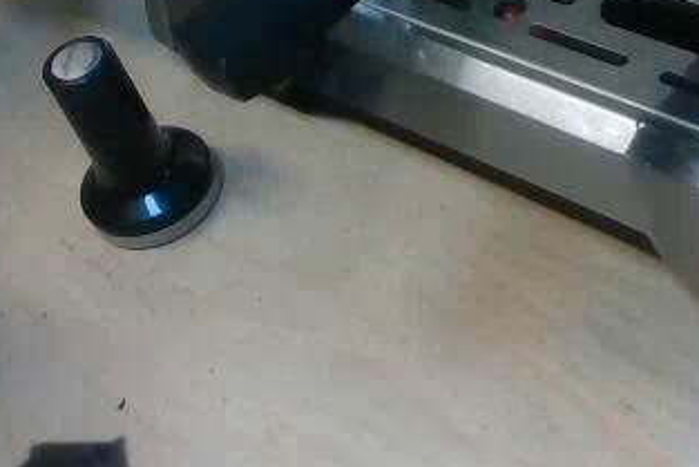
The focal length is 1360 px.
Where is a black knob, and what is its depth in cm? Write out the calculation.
Pixel: (152, 177)
Opposite edges: (43, 73), (191, 228)
Apparent size = sqrt((191 - 43)^2 + (228 - 73)^2) = 214 px
Physical size: about 7.5 cm
Distance from the camera = focal length * physical size / apparent size = 1360 * 7.5 / 214 = 47.7 cm
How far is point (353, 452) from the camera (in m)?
0.413
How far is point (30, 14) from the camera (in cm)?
59.3
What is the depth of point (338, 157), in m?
0.494
